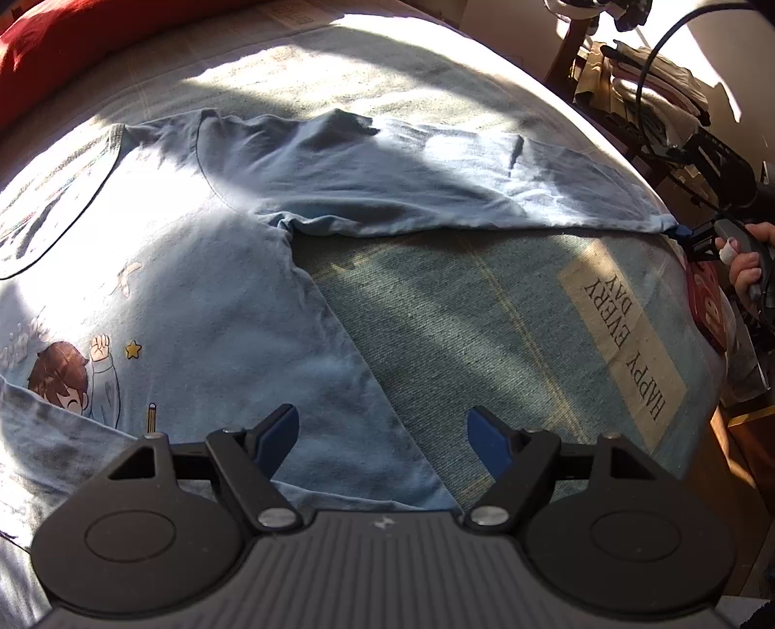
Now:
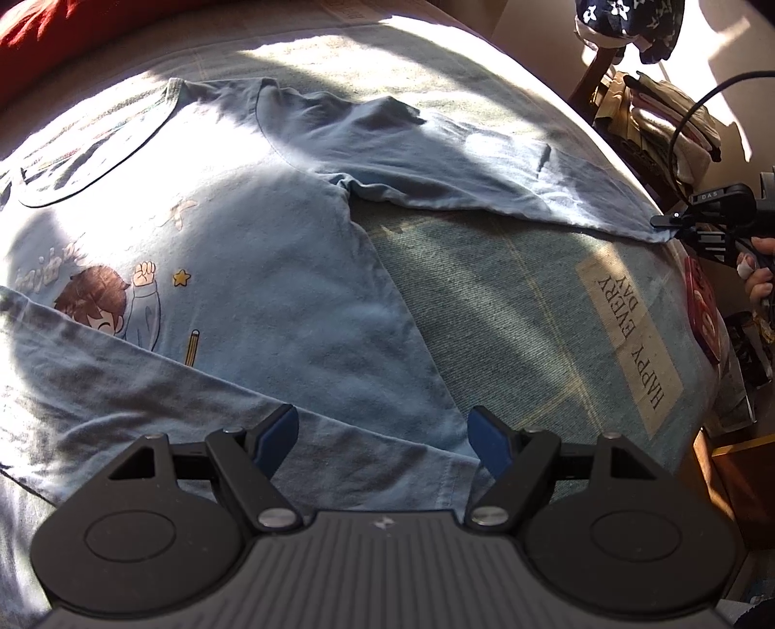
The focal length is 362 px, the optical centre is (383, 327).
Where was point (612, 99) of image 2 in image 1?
[592, 72]
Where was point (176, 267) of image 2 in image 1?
[128, 338]
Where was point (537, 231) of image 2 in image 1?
[511, 241]
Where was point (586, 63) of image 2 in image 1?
[561, 36]
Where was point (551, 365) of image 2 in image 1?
[533, 394]
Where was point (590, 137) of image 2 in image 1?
[569, 119]
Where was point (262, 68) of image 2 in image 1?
[205, 96]
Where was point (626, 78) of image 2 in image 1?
[603, 48]
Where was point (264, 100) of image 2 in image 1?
[205, 135]
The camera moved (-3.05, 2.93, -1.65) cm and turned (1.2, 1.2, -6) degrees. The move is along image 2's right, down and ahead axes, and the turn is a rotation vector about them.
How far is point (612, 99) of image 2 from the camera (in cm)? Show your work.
Same point in image 1: (592, 72)
Lens distortion: too large to triangulate
Depth by eye ≈ 64.9 cm
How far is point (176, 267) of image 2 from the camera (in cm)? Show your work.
Same point in image 1: (128, 338)
Lens distortion: too large to triangulate
Depth by eye ≈ 18.3 cm
